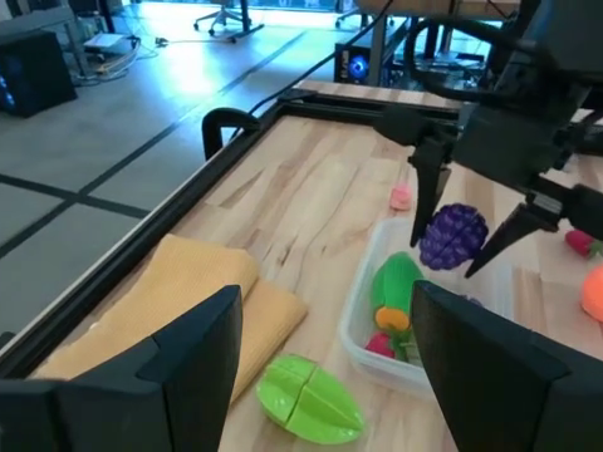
Which has the larger distance to the camera, the spot at <287, 345> or the spot at <393, 175>?
spot at <393, 175>
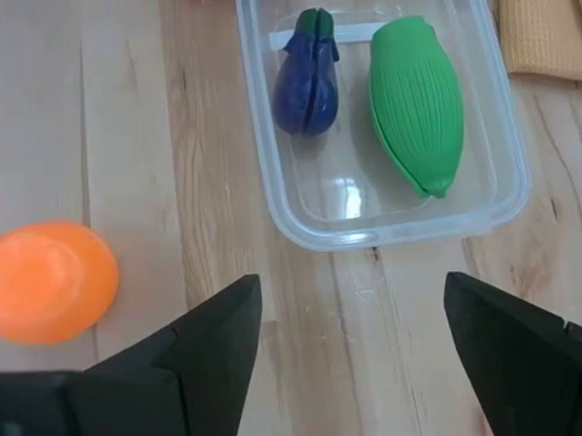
Which has the larger distance to the camera, the spot at <494, 104> or the spot at <107, 193>?
spot at <107, 193>
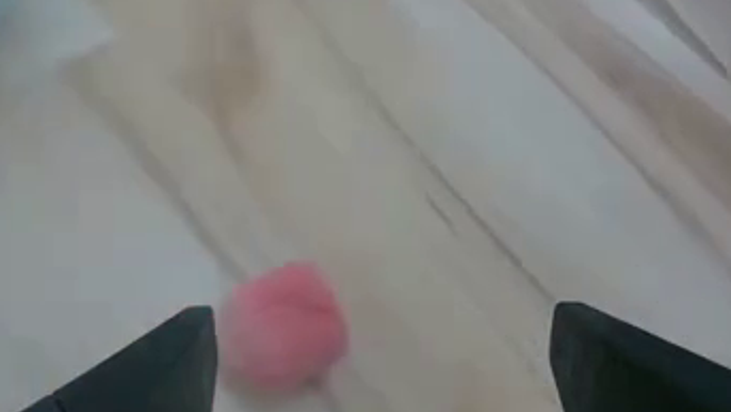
Which has the larger distance to the camera, the spot at <267, 178> or the spot at <638, 13>?
spot at <638, 13>
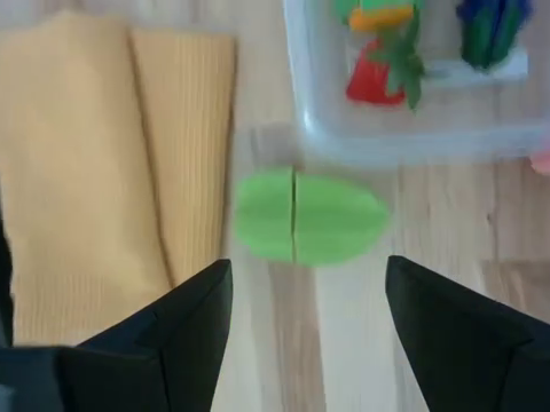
Which has the larger distance to the camera, the spot at <210, 339> or the spot at <220, 234>?
spot at <220, 234>
